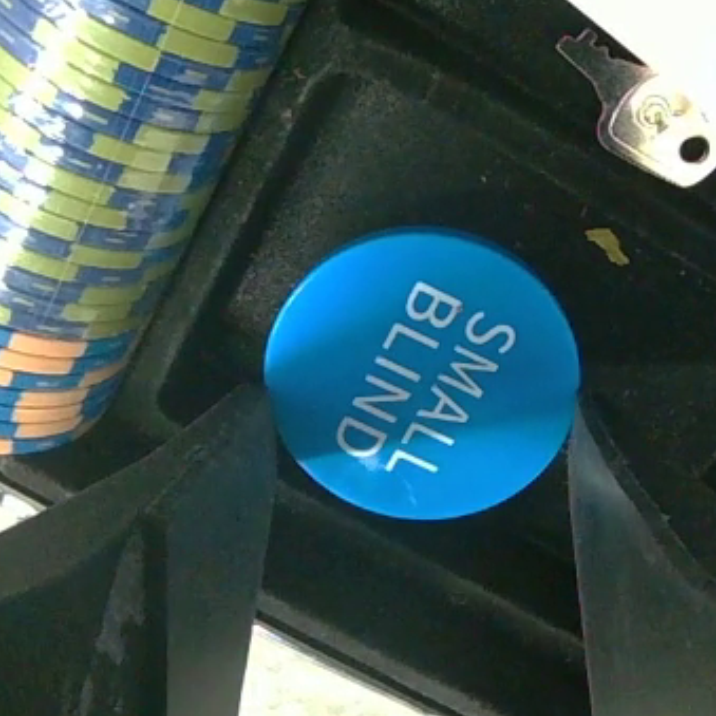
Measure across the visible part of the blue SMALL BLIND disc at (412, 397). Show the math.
Real span: about 4.6 cm
Opposite edges: (366, 509), (478, 242)
Span in pixels = sqrt((478 - 366)^2 + (509 - 242)^2) = 290 px
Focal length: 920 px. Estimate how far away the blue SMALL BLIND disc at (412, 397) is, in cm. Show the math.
Distance from the camera = focal length * real span / span in pixels = 920 * 4.6 / 290 = 14.6 cm
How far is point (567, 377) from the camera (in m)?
0.139
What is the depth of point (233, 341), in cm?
16.7
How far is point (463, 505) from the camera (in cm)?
14.5
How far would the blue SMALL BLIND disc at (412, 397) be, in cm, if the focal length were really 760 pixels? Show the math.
Distance from the camera = focal length * real span / span in pixels = 760 * 4.6 / 290 = 12.1 cm
